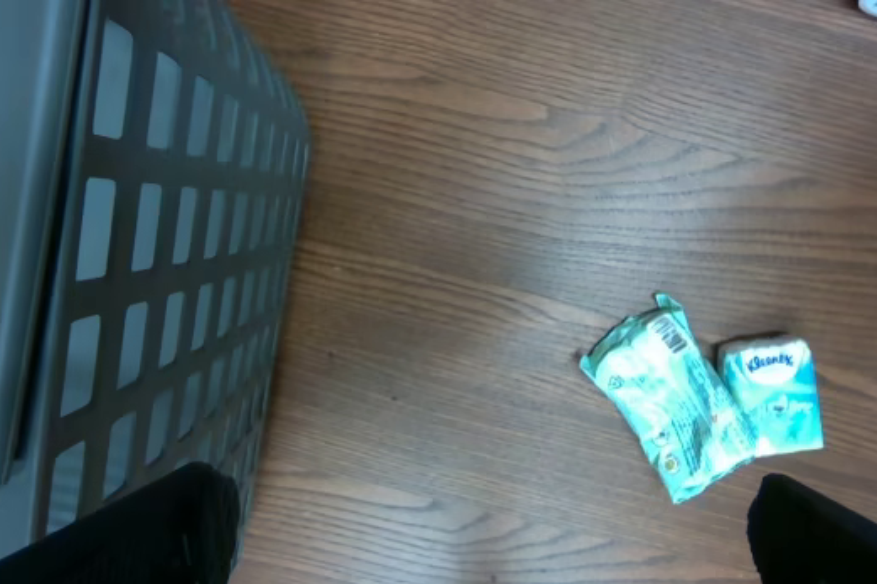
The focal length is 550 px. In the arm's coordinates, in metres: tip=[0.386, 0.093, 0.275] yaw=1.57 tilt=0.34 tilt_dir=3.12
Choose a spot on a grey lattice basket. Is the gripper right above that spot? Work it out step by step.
Grey lattice basket: at (180, 162)
Going straight down, the gripper lands at: (485, 305)
Offset right in the picture: about -0.096 m
Offset up in the picture: about 0.069 m
Picture right, in the arm's axes = (cos(yaw), sin(yaw)) = (cos(1.57), sin(1.57)) = (0.001, 1.000)
Picture up, in the arm's axes = (-sin(yaw), cos(yaw)) = (-1.000, 0.001)
Move = offset right * picture right + offset up * picture up = -0.096 * (0.001, 1.000) + 0.069 * (-1.000, 0.001) = (-0.069, -0.096) m
New position = tip + move = (0.386, 0.093) + (-0.069, -0.096) = (0.317, -0.003) m
Length of the move = sqrt((-0.069)^2 + (-0.096)^2) = 0.118 m
Lined up (within 0.02 m)? 0.118 >= 0.02, so no
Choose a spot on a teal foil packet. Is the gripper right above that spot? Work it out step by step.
Teal foil packet: at (645, 364)
Going straight down, the gripper lands at: (485, 305)
Offset right in the picture: about 0.105 m
Offset up in the picture: about -0.035 m
Picture right, in the arm's axes = (cos(yaw), sin(yaw)) = (cos(1.57), sin(1.57)) = (0.001, 1.000)
Picture up, in the arm's axes = (-sin(yaw), cos(yaw)) = (-1.000, 0.001)
Move = offset right * picture right + offset up * picture up = 0.105 * (0.001, 1.000) + (-0.035) * (-1.000, 0.001) = (0.035, 0.105) m
New position = tip + move = (0.386, 0.093) + (0.035, 0.105) = (0.421, 0.198) m
Length of the move = sqrt(0.035^2 + 0.105^2) = 0.111 m
Lined up (within 0.02 m)? 0.111 >= 0.02, so no
